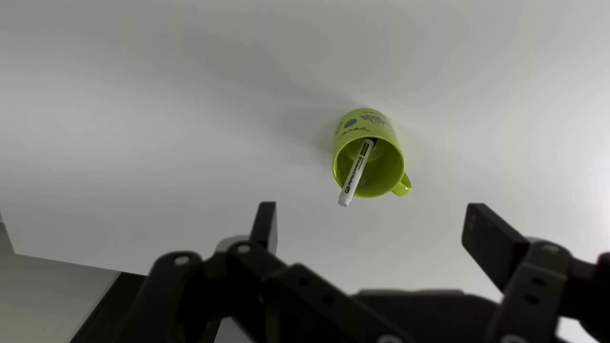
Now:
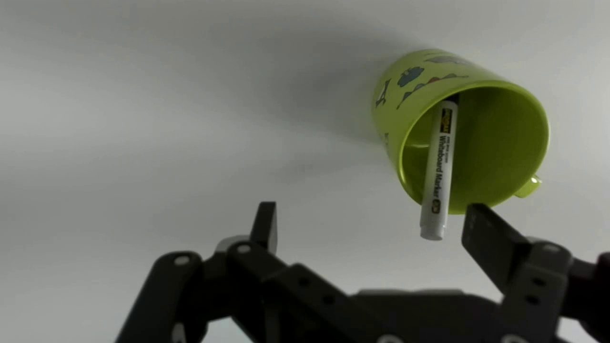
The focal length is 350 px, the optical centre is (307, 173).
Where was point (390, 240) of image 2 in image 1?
[338, 216]
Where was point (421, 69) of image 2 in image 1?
[355, 121]
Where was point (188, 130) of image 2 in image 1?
[228, 129]
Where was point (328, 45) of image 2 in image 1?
[313, 97]
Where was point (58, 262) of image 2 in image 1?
[130, 196]
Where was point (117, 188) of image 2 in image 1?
[179, 156]
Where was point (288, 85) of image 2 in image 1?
[288, 114]
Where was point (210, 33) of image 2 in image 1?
[251, 80]
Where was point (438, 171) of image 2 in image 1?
[353, 173]
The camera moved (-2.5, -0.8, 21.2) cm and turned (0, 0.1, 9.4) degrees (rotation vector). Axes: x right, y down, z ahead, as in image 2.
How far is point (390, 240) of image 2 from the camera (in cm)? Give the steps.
In image 1: (338, 216)
Lens distortion: small
With the camera's turn undone = (338, 216) rotated by (0, -0.1, -9.4) degrees = (344, 210)
Shift in x = 344 - 390 = -46 px
Pixels from centre = 344 - 307 = 37 px
Depth = (focal length * move right - pixels from centre * move ahead) / shift = (350 * (-2.5) - 37 * 21.2) / (-46) = (-875 - 784.4) / (-46) = -1659.4 / (-46) = 36.1 cm
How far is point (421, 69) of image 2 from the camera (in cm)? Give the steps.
In image 1: (355, 121)
Lens distortion: small
With the camera's turn undone = (355, 121) rotated by (0, -0.1, -9.4) degrees = (345, 114)
Shift in x = 345 - 421 = -76 px
Pixels from centre = 345 - 307 = 38 px
Depth = (focal length * move right - pixels from centre * move ahead) / shift = (350 * (-2.5) - 38 * 21.2) / (-76) = (-875 - 805.6) / (-76) = -1680.6 / (-76) = 22.1 cm
